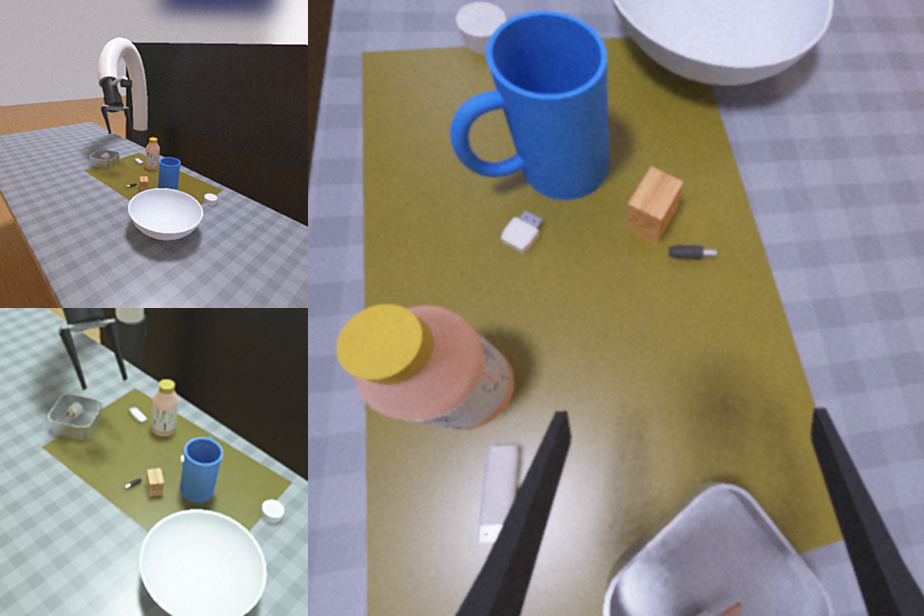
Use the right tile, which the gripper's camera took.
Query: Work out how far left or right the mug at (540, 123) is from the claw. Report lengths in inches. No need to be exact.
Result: Left 3 inches
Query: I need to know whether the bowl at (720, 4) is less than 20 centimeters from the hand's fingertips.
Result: No
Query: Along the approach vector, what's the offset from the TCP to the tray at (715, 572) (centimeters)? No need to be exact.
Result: 5 centimeters
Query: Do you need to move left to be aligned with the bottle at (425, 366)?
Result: Yes
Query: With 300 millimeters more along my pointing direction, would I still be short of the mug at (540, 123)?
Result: No
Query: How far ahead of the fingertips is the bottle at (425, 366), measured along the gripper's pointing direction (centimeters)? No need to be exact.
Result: 3 centimeters
